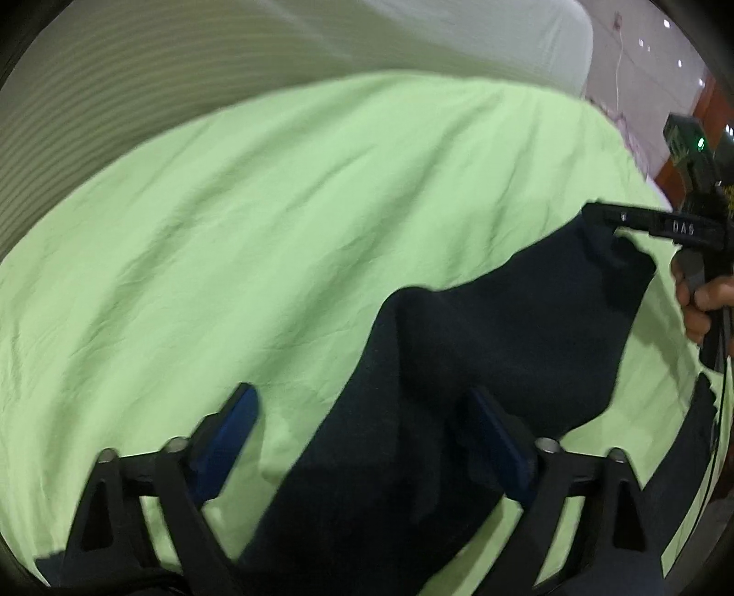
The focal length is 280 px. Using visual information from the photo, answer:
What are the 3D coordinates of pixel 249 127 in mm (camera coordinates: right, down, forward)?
(-92, -149, 189)

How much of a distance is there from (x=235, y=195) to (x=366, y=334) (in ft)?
0.42

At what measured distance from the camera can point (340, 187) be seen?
17.1cm

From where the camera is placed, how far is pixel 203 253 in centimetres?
15.2

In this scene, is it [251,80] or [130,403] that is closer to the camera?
[130,403]

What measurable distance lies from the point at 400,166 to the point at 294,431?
0.583 ft

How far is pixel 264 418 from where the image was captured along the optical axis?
125 mm

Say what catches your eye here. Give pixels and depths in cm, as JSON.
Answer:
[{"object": "bright lime-green cotton bed sheet", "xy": [257, 239], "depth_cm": 15.6}]

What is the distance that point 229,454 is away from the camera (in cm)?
8.3

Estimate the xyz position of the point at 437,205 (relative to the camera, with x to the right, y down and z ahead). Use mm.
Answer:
(50, -67, 175)

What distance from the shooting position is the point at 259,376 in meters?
0.13

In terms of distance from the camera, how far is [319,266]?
15.2cm

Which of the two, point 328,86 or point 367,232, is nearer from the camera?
point 367,232

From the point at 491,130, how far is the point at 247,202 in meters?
0.22

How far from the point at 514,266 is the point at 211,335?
18.1 cm

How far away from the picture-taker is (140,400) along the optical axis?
0.12 m

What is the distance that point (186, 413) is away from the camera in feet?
0.39

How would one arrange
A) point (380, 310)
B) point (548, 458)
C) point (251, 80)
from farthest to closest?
point (251, 80) > point (380, 310) > point (548, 458)
